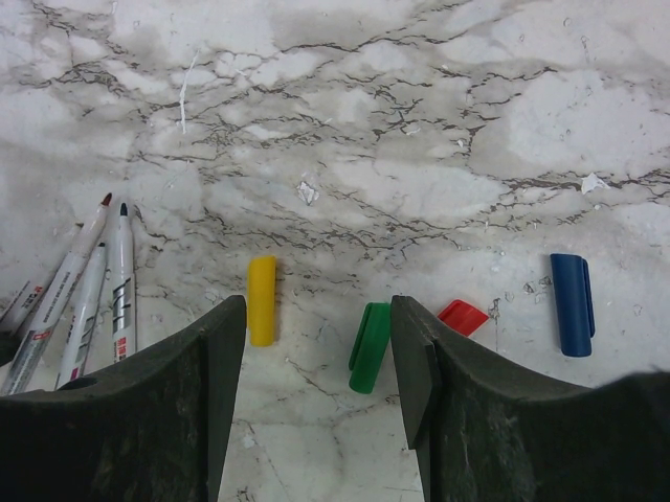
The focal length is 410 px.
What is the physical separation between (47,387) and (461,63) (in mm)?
268

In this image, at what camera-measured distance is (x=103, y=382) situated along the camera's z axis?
0.073m

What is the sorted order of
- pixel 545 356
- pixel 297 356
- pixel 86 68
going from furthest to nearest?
pixel 86 68 → pixel 297 356 → pixel 545 356

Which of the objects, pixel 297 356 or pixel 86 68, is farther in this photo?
pixel 86 68

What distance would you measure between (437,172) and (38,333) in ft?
0.714

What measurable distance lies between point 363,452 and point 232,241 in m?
0.117

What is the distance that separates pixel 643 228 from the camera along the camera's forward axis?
166mm

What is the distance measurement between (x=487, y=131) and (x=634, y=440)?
0.538ft

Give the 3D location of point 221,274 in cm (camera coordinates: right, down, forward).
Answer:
(-5.7, 1.1, 20.2)

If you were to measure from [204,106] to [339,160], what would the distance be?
0.075m

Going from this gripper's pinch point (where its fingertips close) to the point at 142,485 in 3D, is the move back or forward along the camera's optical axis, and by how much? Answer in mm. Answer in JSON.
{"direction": "back", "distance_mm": 78}

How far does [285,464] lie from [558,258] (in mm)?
154

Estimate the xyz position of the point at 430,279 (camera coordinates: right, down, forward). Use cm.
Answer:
(4.2, 1.2, 18.3)

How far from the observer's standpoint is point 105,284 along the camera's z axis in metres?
0.214

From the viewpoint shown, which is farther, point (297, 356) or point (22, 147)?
point (22, 147)

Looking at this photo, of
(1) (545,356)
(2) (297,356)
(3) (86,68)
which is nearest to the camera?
(1) (545,356)

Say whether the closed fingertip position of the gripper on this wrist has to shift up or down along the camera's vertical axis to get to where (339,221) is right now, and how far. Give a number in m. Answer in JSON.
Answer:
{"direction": "up", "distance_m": 0.033}

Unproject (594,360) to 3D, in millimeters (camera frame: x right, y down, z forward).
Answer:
(107, 45, 169)

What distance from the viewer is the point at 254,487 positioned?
198 mm

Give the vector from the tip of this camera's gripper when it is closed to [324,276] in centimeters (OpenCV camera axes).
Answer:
(0.1, -0.7, 4.3)

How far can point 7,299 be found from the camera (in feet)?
0.747

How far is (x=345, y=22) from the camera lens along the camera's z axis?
0.191m

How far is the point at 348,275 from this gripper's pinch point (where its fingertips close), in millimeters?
43

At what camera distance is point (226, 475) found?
7.91 inches

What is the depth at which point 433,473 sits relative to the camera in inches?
3.54

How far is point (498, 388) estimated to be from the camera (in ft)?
0.213

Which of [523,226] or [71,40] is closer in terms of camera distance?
[523,226]
